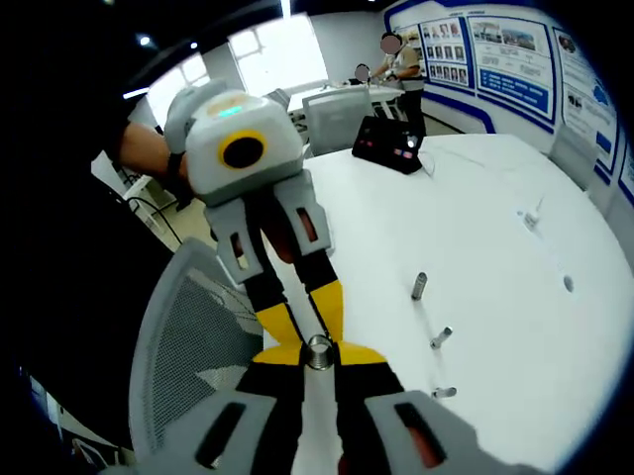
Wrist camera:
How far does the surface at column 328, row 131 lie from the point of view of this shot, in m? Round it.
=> 1.22 m
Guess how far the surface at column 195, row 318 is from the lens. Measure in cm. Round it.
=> 26 cm
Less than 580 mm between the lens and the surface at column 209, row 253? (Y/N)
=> Y
